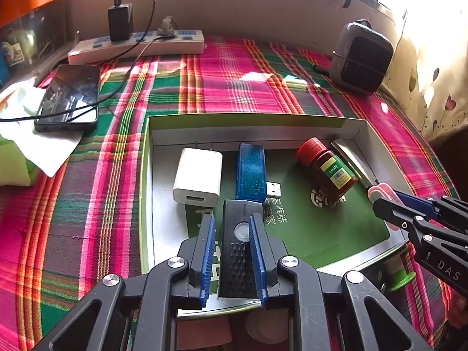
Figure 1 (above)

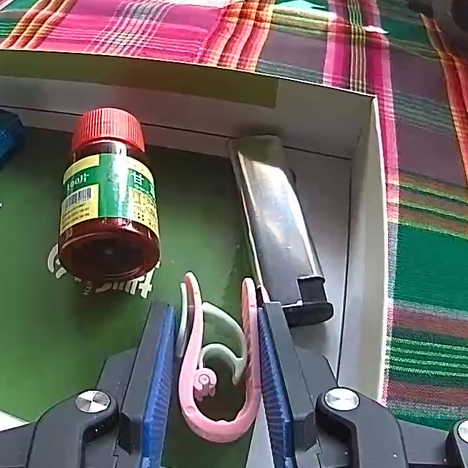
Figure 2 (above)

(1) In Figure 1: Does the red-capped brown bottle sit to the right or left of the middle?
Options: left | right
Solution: right
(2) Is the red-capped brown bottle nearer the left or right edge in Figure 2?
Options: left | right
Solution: left
